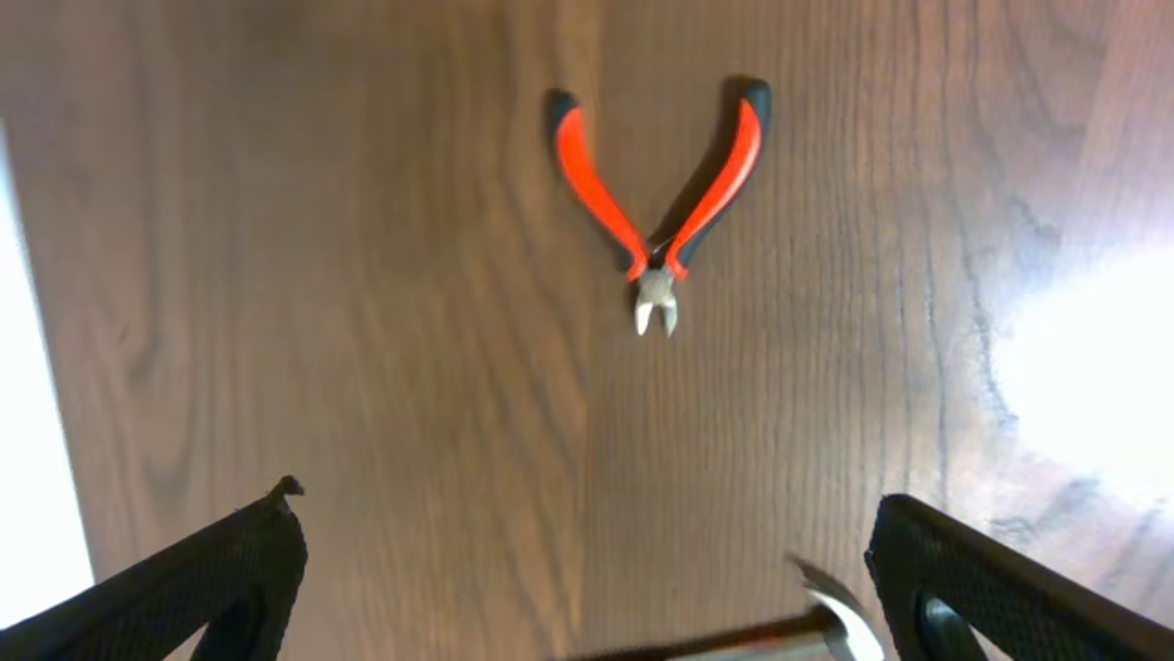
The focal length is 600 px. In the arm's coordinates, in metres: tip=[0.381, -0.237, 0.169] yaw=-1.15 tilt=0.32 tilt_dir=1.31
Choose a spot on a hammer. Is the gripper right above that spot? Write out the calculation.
Hammer: pixel (833, 630)
Where the gripper would land: (684, 317)
Error right in the image: about 0.078 m
Error up in the image: about -0.150 m
Image right, in the arm's axes = (cos(yaw), sin(yaw)) = (cos(-1.15), sin(-1.15)) = (0.408, -0.913)
Image up, in the arm's axes = (-sin(yaw), cos(yaw)) = (0.913, 0.408)
Move = error right * image right + error up * image up = 0.078 * (0.408, -0.913) + (-0.150) * (0.913, 0.408) = (-0.105, -0.132) m
Target = tip + move = (0.381, -0.237) + (-0.105, -0.132) = (0.276, -0.369) m
Distance to move = sqrt((-0.105)^2 + (-0.132)^2) = 0.169 m
Lined up (within 0.02 m)? 0.169 >= 0.02, so no
